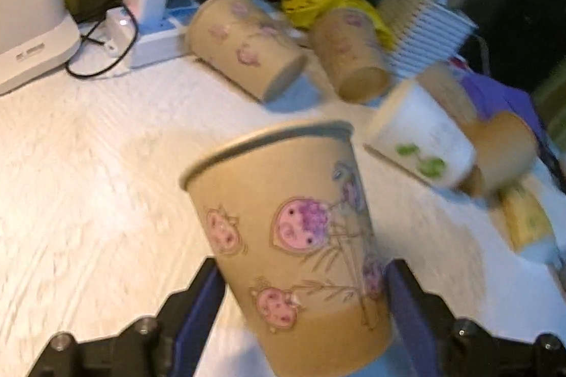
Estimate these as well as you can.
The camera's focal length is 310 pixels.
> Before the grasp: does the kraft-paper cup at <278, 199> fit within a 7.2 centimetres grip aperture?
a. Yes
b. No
a.
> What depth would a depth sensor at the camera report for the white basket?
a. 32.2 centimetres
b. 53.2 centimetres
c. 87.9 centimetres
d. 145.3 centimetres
a.
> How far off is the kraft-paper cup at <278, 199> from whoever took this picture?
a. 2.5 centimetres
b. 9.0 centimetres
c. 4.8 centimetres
b.
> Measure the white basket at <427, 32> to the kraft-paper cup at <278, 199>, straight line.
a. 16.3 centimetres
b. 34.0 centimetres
b.
